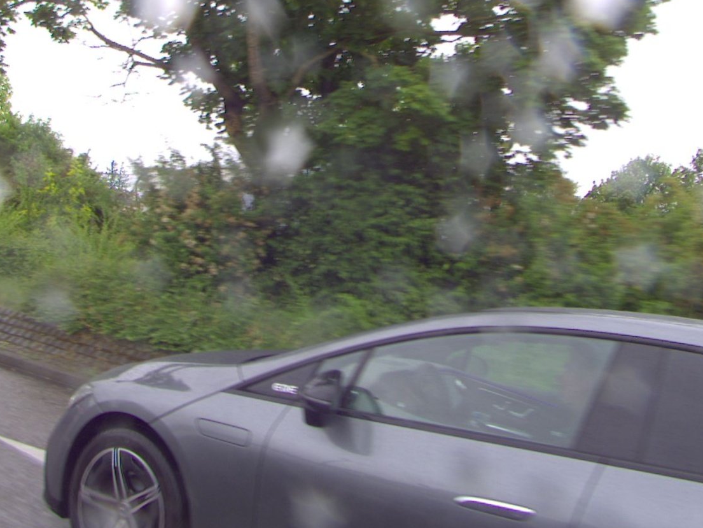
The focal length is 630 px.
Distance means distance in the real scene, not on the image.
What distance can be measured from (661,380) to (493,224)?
530 cm

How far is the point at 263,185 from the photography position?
787 cm

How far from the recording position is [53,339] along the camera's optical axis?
7.25 m

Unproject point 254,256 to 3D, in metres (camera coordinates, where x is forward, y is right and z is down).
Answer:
(7.60, -1.19, -0.09)

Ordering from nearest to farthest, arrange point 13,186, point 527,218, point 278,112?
point 527,218 < point 278,112 < point 13,186

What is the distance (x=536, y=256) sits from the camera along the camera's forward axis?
6663mm

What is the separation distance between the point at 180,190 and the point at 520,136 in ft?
15.3

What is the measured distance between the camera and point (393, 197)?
707 cm

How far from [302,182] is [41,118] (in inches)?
573

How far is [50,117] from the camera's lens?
746 inches

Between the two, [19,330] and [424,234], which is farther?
[19,330]

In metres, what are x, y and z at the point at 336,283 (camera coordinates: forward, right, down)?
(7.33, -0.19, 0.21)

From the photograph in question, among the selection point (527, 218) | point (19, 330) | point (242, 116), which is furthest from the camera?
point (242, 116)

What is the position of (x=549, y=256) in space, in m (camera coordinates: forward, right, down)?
(6.74, 2.05, -0.08)

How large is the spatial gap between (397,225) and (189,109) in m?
4.75

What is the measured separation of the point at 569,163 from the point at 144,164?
19.0 feet

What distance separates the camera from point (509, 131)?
748 cm

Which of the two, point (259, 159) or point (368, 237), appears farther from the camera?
point (259, 159)

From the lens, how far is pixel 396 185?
24.5ft

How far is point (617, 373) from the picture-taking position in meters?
2.35

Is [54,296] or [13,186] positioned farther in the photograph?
[13,186]

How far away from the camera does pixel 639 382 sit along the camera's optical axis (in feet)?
7.15

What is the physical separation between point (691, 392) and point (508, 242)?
17.0 feet
